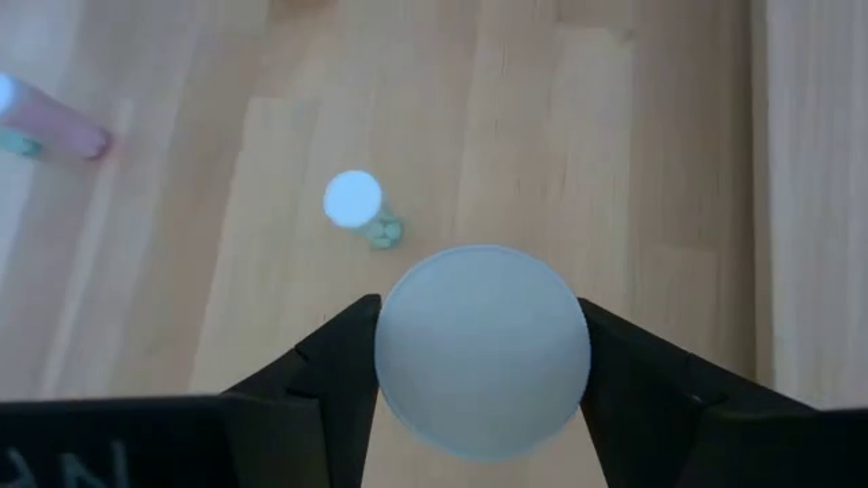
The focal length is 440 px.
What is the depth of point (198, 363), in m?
0.25
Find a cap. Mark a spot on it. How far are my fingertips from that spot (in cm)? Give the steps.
Where the fingertips would meet: at (478, 325), depth: about 11.0 cm
Cap: at (482, 351), depth: about 9.1 cm
Ahead = object depth - fingertip depth = 9.1 - 11.0 = -1.9 cm
Right of the fingertips: about -0.1 cm
Down from the fingertips: about 0.2 cm
Total distance = sqrt(ahead^2 + right^2 + down^2) = sqrt((-1.9)^2 + (-0.1)^2 + 0.2^2) = 1.9 cm
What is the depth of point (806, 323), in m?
0.18
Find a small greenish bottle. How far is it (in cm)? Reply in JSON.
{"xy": [360, 206], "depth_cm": 19.6}
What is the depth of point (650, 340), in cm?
8.2
